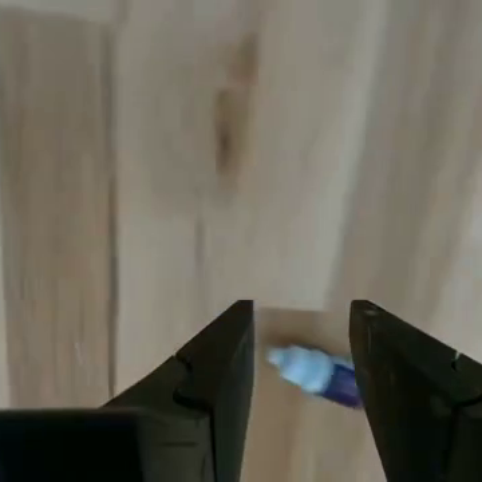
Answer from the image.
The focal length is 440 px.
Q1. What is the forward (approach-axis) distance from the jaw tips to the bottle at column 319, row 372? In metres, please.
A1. 0.065

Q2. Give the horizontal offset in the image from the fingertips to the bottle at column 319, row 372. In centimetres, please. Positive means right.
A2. 1.3

